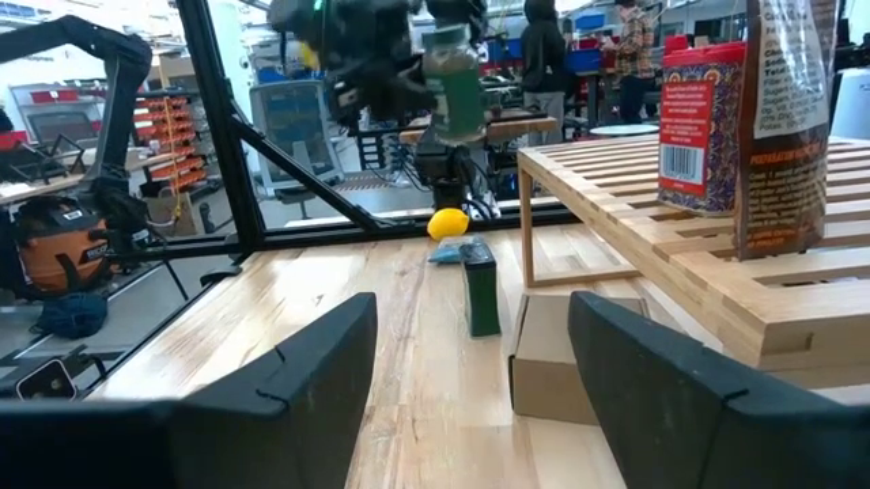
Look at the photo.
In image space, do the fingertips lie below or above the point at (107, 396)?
In the photo, the fingertips are above the point at (107, 396).
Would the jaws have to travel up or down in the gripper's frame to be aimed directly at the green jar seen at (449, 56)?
Shift up.
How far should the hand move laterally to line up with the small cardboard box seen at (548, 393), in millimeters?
Best guess: 73 mm to the right.
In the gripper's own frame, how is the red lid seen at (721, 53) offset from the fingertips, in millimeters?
Shift 118 mm to the right, 68 mm up and 119 mm forward.
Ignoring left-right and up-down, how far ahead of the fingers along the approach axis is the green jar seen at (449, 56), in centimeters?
The green jar seen at (449, 56): 34.3 cm.
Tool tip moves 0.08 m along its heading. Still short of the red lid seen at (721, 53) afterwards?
yes
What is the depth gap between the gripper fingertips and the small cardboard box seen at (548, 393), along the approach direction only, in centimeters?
Roughly 17.1 cm ahead of the tips.
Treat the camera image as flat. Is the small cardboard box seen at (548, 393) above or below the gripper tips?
In the camera image, the small cardboard box seen at (548, 393) is below the gripper tips.
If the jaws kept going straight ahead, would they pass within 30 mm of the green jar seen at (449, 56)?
no
